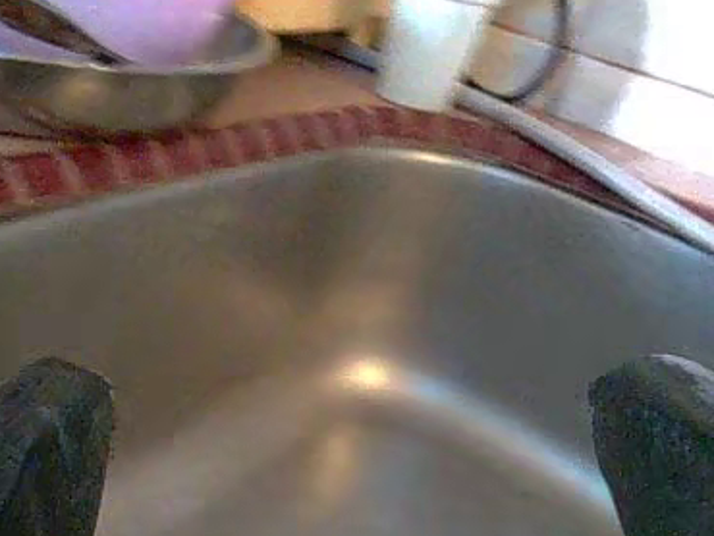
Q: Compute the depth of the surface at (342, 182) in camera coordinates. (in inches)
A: Approximately 14.3 inches.
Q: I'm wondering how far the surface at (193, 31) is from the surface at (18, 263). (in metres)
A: Around 0.100 metres, point to point.
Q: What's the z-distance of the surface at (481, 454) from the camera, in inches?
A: About 15.4 inches.
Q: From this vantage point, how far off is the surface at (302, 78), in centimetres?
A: Somewhere near 39.7 centimetres.
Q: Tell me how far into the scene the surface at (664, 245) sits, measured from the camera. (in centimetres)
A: I'd estimate 34.5 centimetres.
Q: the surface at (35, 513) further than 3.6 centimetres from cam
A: yes
